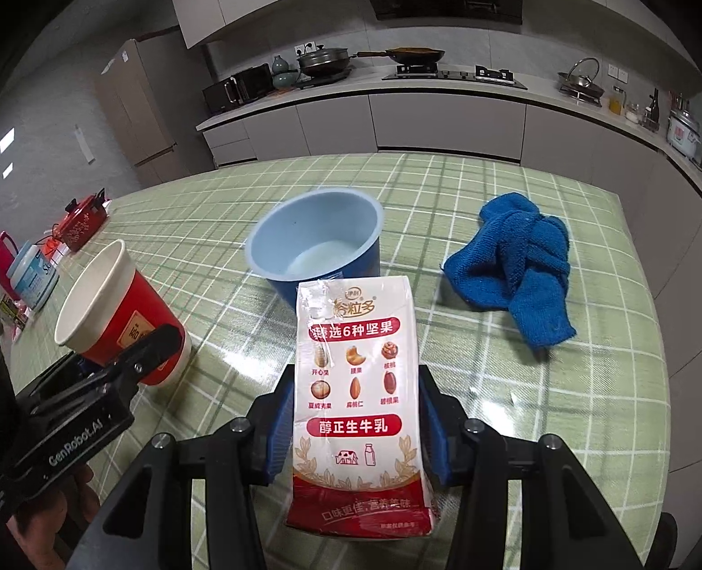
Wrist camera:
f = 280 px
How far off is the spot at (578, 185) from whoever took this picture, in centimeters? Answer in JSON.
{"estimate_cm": 22.3}
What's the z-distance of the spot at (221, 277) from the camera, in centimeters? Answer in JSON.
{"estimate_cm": 22.6}
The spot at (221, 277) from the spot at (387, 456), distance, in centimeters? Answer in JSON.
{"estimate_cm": 20.5}
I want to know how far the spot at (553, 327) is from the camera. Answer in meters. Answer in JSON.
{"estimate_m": 0.118}
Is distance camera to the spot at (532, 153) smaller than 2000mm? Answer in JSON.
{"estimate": true}
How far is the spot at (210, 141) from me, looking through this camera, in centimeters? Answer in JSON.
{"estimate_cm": 168.8}
